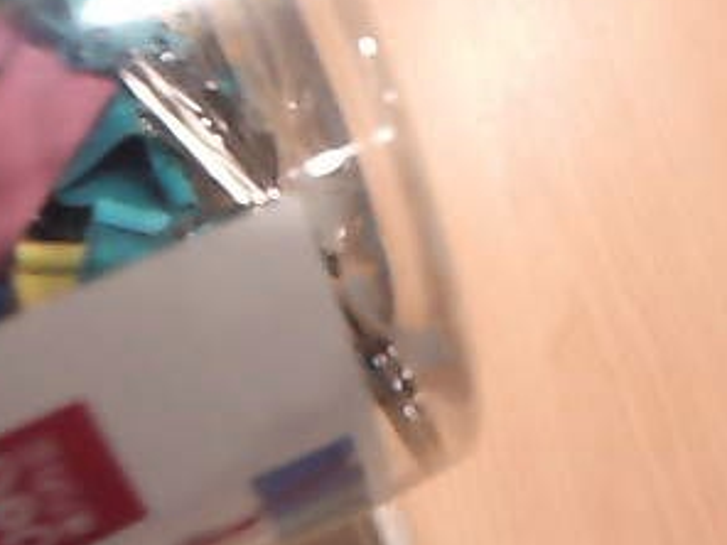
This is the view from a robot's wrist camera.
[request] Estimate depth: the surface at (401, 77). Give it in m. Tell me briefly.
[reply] The distance between the lens and the surface at (401, 77) is 0.304 m.
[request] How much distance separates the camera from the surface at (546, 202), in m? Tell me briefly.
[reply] The z-distance from the camera to the surface at (546, 202) is 0.292 m.
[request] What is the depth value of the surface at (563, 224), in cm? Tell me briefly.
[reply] Looking through the camera, the surface at (563, 224) is about 29.0 cm away.
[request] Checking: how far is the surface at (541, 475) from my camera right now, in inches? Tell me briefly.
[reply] The estimated depth of the surface at (541, 475) from the camera is 10.4 in.
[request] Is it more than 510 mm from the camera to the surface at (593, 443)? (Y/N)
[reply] N
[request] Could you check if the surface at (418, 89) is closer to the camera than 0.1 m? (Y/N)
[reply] N
